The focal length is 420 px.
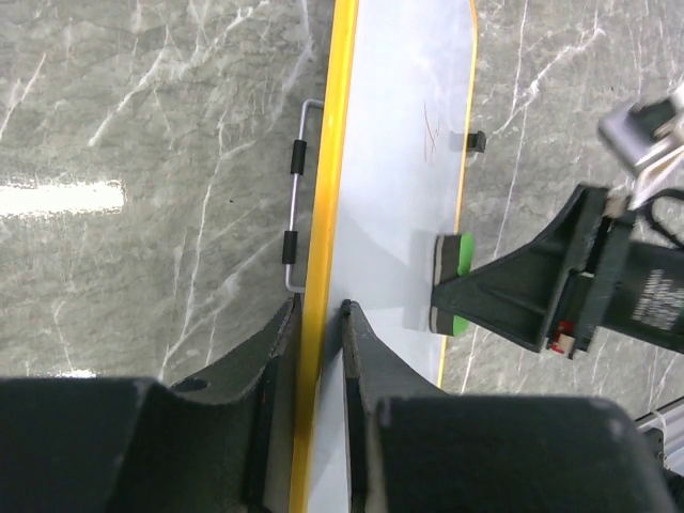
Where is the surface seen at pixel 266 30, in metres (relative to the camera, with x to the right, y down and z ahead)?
(-0.056, -0.174, 0.315)

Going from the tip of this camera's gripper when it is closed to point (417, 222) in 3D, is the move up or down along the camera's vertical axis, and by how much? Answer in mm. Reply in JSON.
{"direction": "up", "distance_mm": 39}

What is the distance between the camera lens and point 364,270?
16.9 cm

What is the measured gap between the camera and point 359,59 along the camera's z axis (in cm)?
14.4

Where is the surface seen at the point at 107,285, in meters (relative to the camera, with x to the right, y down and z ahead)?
(-0.155, 0.018, 0.275)

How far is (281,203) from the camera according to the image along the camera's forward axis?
1.073 ft

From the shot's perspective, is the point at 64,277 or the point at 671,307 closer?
the point at 671,307

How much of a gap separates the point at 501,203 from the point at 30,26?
0.409m

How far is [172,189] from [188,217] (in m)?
0.022

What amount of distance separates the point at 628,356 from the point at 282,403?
62.5 cm

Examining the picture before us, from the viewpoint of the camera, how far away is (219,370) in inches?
3.34

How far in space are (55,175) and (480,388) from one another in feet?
1.357

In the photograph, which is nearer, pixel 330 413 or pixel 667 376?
pixel 330 413

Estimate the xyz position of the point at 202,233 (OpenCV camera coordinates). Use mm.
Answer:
(-99, -19, 301)

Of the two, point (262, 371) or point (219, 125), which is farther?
point (219, 125)

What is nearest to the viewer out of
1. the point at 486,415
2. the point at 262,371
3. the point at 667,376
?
the point at 486,415

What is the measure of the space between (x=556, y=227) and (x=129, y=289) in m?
0.276

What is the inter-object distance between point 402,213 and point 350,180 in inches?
2.93

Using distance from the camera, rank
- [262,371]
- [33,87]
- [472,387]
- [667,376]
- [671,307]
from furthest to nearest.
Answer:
1. [667,376]
2. [472,387]
3. [33,87]
4. [671,307]
5. [262,371]

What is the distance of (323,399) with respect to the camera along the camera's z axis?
135mm

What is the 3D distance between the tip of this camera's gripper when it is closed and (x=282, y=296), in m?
0.187

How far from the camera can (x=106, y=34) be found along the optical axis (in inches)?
10.54

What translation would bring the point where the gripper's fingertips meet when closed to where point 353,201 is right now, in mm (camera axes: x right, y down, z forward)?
(11, -39, 2)

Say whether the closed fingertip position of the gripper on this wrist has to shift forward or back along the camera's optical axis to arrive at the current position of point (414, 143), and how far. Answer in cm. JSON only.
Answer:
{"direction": "forward", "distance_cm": 7.6}

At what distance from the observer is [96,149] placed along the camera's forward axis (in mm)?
269

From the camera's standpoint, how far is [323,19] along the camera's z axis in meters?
0.336

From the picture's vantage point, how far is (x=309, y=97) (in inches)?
13.11
